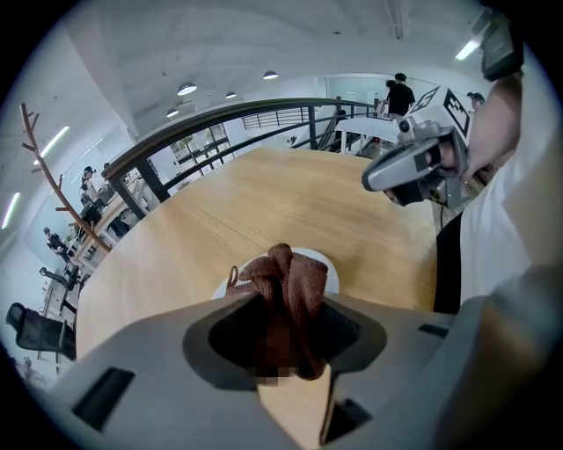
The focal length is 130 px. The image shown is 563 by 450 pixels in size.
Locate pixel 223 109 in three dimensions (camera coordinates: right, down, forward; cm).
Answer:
(-30.6, -59.8, 52.2)

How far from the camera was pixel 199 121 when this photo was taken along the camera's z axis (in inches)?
18.68

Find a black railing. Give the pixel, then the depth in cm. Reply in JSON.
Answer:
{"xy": [220, 119], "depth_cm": 54.1}

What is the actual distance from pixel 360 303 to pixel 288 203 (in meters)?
0.243

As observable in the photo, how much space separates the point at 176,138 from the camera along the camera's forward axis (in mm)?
454

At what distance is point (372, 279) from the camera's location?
0.508 feet

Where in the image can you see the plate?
(332, 272)

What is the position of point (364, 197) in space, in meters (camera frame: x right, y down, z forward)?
(0.189, -0.063, 0.272)

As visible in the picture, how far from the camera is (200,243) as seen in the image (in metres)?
0.250

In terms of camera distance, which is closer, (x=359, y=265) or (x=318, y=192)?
(x=359, y=265)

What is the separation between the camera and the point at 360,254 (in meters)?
0.184

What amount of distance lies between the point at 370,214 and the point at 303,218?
5.31 inches

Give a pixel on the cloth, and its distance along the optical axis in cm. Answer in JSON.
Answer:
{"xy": [288, 279], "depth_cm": 9.4}

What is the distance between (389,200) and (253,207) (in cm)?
31.4

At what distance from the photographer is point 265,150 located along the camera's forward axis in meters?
0.621

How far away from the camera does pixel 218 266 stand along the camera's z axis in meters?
0.206

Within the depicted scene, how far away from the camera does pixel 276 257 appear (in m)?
0.105

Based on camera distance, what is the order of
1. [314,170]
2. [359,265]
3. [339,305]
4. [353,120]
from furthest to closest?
[353,120]
[314,170]
[359,265]
[339,305]

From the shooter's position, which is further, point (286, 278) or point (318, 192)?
point (318, 192)

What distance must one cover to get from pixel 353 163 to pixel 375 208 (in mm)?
240
